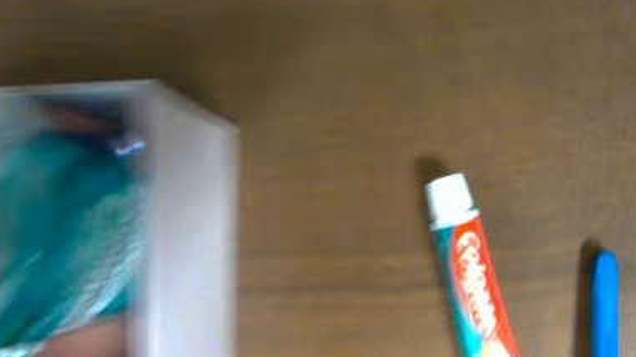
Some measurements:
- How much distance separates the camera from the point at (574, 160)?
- 10.4 inches
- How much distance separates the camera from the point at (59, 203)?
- 7.4 inches
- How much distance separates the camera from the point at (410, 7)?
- 11.4 inches
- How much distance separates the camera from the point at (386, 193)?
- 11.1 inches
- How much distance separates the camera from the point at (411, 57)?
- 11.3 inches
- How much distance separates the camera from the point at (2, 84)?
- 13.3 inches
